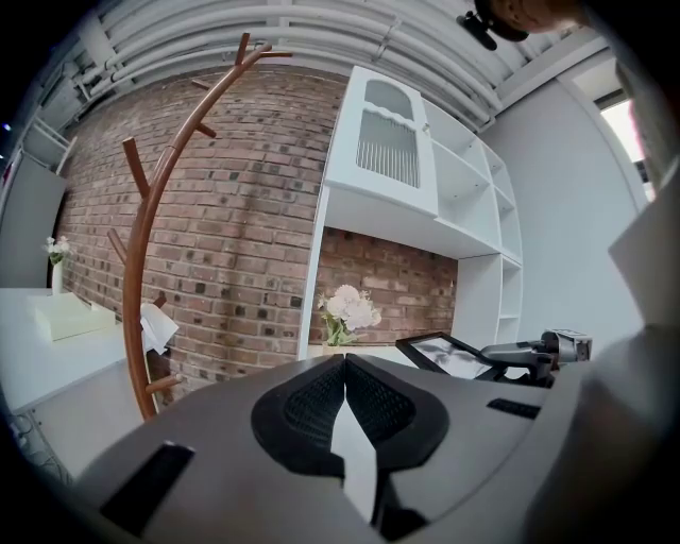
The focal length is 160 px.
Weighing the spot at (319, 262) against the spot at (337, 220) for camera distance, the nearer is the spot at (337, 220).
The brick wall at pixel (244, 202) is at a depth of 55.3 centimeters.
The depth of the spot at (440, 291) exceeds that of the spot at (357, 388) by 68.2 centimeters.
Of the spot at (373, 145) and the spot at (309, 208), the one with the larger depth is the spot at (309, 208).
As the crow flies, the brick wall at pixel (244, 202) to the spot at (357, 388) is 70.3 centimeters.
The direct distance between the spot at (317, 320) and the spot at (440, 291) works out to 64.6 centimeters.
